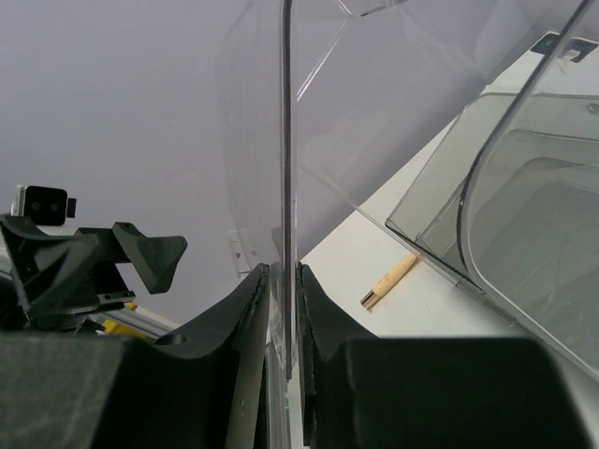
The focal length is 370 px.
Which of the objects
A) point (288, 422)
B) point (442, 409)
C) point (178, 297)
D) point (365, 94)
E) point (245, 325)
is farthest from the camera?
point (178, 297)

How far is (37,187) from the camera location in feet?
1.235

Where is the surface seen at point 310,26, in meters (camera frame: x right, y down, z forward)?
(0.017, -0.334, 0.597)

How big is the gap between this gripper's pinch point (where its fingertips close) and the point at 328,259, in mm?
612

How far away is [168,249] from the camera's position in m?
0.372

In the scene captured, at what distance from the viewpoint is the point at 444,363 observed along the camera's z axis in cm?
3.2

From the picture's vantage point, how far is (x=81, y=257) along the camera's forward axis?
29.2cm

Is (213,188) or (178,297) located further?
(178,297)

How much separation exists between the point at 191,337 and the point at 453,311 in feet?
1.518

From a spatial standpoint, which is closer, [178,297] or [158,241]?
[158,241]

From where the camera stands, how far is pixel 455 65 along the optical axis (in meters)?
0.657

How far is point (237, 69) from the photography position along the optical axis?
0.622 metres

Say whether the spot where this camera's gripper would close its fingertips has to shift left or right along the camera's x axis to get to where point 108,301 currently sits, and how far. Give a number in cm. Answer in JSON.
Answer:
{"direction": "left", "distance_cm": 17.7}

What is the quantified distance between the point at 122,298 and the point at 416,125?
23.84 inches

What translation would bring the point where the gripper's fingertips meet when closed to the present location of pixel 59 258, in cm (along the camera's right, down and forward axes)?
(-19.4, 0.7, 15.3)

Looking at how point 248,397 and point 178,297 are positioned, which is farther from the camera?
point 178,297

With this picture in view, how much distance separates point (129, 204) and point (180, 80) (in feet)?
0.922

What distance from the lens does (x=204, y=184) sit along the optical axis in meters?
0.747

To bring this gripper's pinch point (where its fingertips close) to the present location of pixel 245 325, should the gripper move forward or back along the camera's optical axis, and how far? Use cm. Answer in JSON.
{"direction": "back", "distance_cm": 6.4}

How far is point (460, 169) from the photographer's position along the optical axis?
38.5cm

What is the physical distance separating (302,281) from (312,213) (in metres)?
0.696

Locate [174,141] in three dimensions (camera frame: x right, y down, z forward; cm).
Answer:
(-23.5, -16.6, 68.6)

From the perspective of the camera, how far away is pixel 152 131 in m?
0.671

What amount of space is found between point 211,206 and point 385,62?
43.9 cm

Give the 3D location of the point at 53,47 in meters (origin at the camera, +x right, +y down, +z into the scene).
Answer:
(-0.390, -0.290, 0.574)

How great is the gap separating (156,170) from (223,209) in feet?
0.502

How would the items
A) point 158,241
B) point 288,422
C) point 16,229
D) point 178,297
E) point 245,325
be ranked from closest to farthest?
point 245,325 → point 16,229 → point 158,241 → point 288,422 → point 178,297
